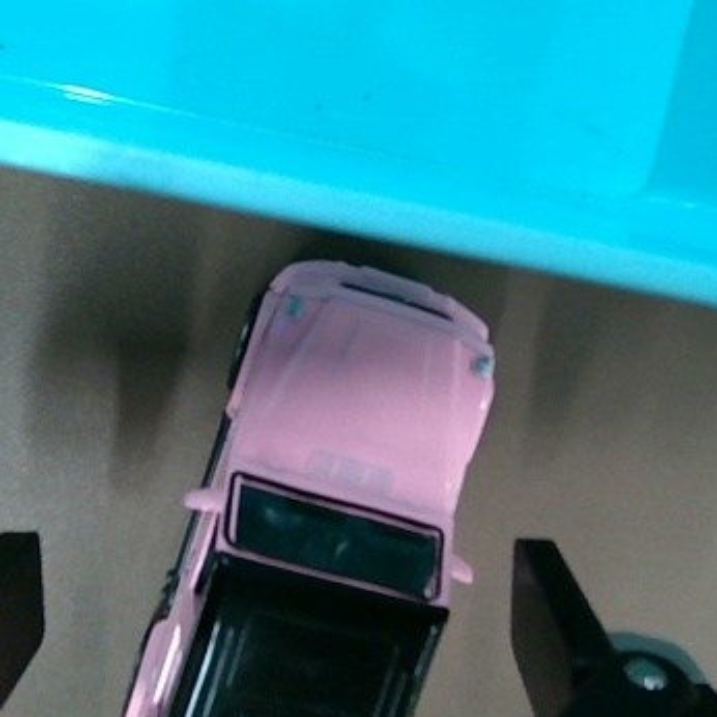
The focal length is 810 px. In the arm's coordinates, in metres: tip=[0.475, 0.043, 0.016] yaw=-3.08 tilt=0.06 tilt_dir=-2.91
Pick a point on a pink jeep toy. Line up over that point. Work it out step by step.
Pink jeep toy: pixel (301, 616)
Spot straight below the gripper: (283, 554)
Error right in the image ≈ 0.003 m
Error up in the image ≈ 0.000 m
Image right, in the arm's axes = (cos(yaw), sin(yaw)) = (cos(-3.08), sin(-3.08)) = (-0.998, -0.062)
Image up, in the arm's axes = (-sin(yaw), cos(yaw)) = (0.062, -0.998)
Move = error right · image right + error up · image up = 0.003 · (-0.998, -0.062) + 0.000 · (0.062, -0.998) = (-0.003, 0.000) m
New position = tip + move = (0.475, 0.043) + (-0.003, 0.000) = (0.472, 0.043) m
Length of the move = √((-0.003)² + 0.000²) = 0.003 m
Lined up before the move (within 0.02 m)? 0.003 < 0.02, so yes
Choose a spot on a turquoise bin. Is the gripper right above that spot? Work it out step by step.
Turquoise bin: pixel (643, 25)
Spot straight below the gripper: (283, 554)
Error right in the image ≈ 0.084 m
Error up in the image ≈ 0.110 m
Image right, in the arm's axes = (cos(yaw), sin(yaw)) = (cos(-3.08), sin(-3.08)) = (-0.998, -0.062)
Image up, in the arm's axes = (-sin(yaw), cos(yaw)) = (0.062, -0.998)
Move = error right · image right + error up · image up = 0.084 · (-0.998, -0.062) + 0.110 · (0.062, -0.998) = (-0.077, -0.115) m
New position = tip + move = (0.475, 0.043) + (-0.077, -0.115) = (0.398, -0.072) m
Length of the move = √((-0.077)² + (-0.115)²) = 0.138 m
Lined up (within 0.02 m)? 0.138 ≥ 0.02, so no
